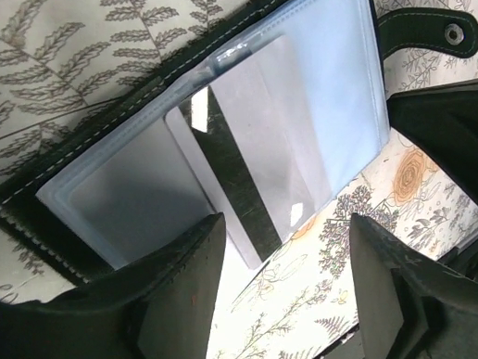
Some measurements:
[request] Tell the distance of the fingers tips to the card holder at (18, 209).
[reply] About 3.3 in.
